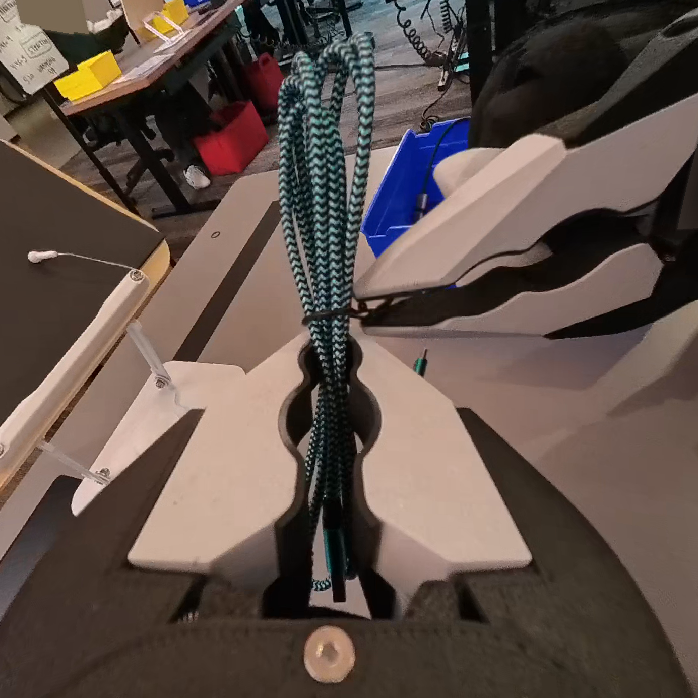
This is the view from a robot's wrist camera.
How far from the camera would you say the grey table at (226, 255) is? Roughly is fine. Reply in plain English.

The depth of the grey table at (226, 255) is 0.72 m.

Is pixel (295, 516) more remote from the camera than the blue bin at (403, 187)? Reply YES or NO.

NO

Guess how far pixel (289, 96) is from the lens. Roughly is fine. Reply in plain English.

Seen from the camera, pixel (289, 96) lies at a depth of 0.11 m.

